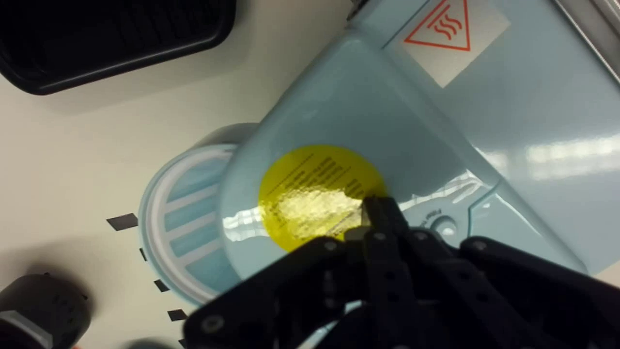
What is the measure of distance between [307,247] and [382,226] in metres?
0.03

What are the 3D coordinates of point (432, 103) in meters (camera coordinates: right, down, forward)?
(0.054, -0.033, 0.160)

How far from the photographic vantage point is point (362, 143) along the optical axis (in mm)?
165

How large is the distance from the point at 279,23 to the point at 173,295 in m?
0.36

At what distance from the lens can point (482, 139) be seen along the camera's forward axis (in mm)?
165

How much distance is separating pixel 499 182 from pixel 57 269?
52.2 centimetres

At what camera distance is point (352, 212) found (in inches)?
7.05

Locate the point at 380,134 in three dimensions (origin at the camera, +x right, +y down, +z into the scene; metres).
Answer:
(0.031, -0.019, 0.163)

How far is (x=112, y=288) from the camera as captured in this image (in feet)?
1.53

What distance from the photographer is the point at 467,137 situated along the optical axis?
0.542 ft

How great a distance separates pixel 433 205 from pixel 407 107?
51 mm

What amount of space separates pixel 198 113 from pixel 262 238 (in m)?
0.23

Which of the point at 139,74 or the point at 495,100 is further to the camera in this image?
the point at 139,74

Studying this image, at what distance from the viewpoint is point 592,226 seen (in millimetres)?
177

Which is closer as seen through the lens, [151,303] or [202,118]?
[202,118]

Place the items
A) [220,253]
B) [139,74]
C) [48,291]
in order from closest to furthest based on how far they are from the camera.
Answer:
[220,253]
[139,74]
[48,291]

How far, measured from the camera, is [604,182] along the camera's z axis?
168 mm

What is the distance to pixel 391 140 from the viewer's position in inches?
6.44

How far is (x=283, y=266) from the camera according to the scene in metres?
0.11

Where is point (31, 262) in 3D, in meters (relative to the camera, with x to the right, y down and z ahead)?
(-0.361, 0.111, 0.457)

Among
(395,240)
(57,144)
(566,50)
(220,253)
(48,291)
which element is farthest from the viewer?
(48,291)

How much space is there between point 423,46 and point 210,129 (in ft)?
0.89

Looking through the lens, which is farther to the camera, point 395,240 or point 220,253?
point 220,253
